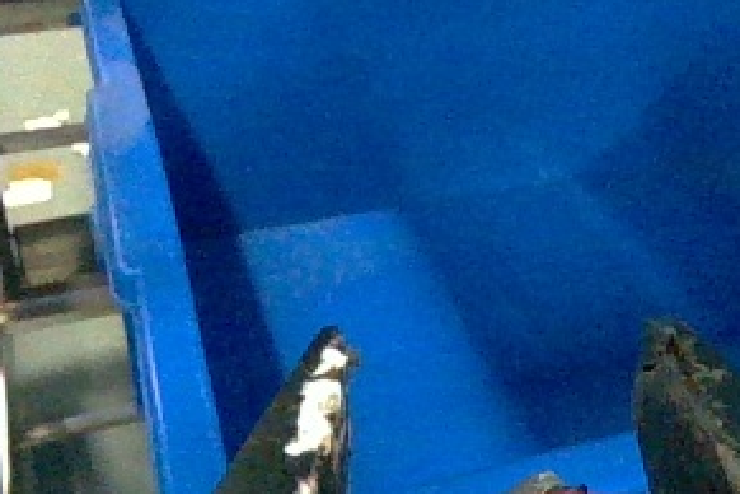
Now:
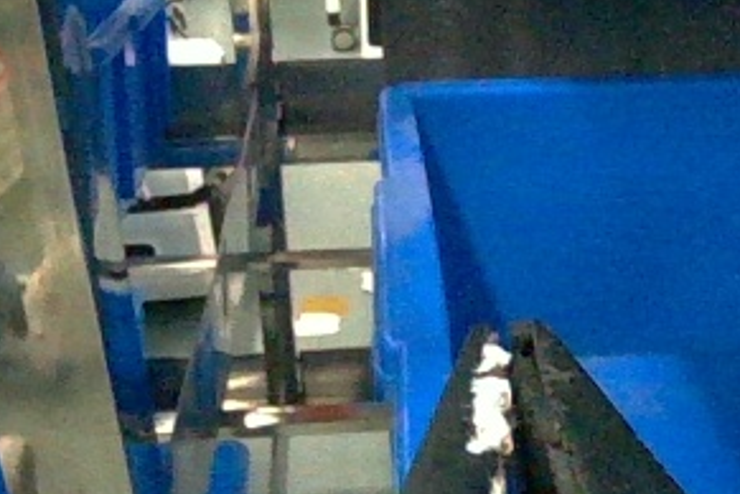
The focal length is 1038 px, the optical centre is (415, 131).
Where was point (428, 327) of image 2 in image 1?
[161, 248]
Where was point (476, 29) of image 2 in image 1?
out of view
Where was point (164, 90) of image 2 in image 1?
out of view
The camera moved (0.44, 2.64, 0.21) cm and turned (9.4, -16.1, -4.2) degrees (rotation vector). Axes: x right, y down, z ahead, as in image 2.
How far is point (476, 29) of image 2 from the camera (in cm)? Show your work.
In image 1: out of view, so can't triangulate
Depth by eye: about 53.1 cm
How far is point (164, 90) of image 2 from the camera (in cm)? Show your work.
In image 1: out of view, so can't triangulate
Depth by eye: about 94.5 cm
